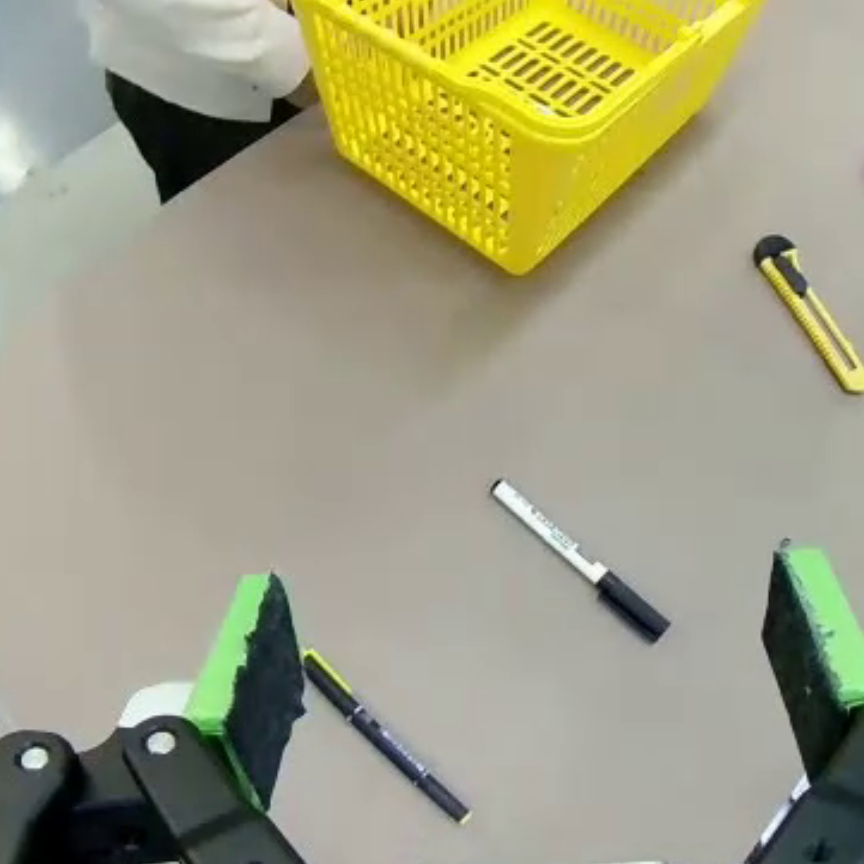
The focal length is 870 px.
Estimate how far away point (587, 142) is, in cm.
45.1
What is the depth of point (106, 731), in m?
0.417
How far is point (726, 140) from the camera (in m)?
0.733
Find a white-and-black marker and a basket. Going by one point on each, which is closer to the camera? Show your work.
White-and-black marker: pixel (630, 606), depth ≈ 48.7 cm
Basket: pixel (518, 17), depth ≈ 77.1 cm
Depths: 48.7 < 77.1
Closer: white-and-black marker
